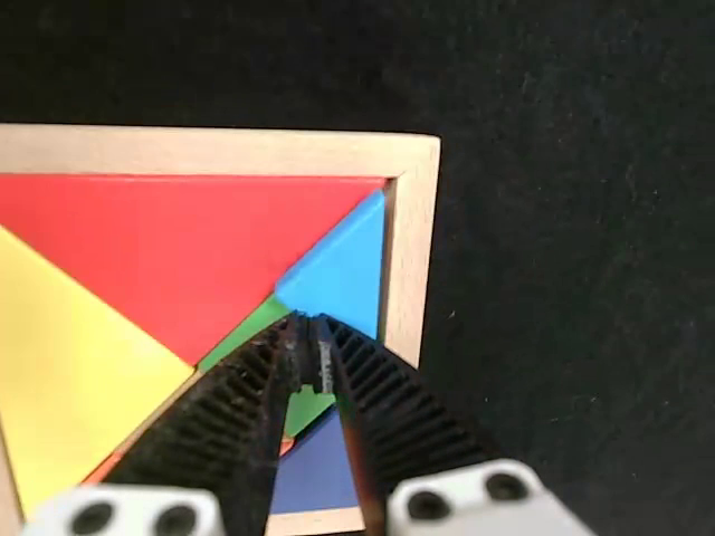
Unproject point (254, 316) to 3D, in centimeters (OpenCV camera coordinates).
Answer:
(-2.5, 1.5, 13.1)

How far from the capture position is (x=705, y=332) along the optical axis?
16.2cm

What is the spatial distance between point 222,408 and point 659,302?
0.438ft

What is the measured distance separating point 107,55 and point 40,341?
69 millimetres

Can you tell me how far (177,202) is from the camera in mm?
118

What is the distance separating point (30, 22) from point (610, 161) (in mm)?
141

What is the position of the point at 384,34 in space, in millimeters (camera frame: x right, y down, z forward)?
(8, -52, 116)

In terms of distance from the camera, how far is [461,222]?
13.6 centimetres

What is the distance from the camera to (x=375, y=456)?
85 mm

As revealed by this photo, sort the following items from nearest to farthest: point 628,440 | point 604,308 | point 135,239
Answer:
1. point 135,239
2. point 604,308
3. point 628,440

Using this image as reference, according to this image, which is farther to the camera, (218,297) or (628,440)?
(628,440)

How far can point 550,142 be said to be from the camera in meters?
0.132

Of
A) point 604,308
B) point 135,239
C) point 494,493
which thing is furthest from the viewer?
point 604,308

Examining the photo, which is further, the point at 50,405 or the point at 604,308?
the point at 604,308

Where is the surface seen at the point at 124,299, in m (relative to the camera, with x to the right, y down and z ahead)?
(-0.055, 0.010, 0.124)

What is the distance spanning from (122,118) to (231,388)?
0.064 meters

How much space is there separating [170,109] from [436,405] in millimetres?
86

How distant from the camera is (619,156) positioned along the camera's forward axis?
136 mm

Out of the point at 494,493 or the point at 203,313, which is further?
the point at 203,313

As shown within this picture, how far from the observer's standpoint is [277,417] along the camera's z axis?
104 mm

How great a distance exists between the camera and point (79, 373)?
12.8cm

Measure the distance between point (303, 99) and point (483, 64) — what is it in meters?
0.044

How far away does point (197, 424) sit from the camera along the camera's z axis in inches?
3.58
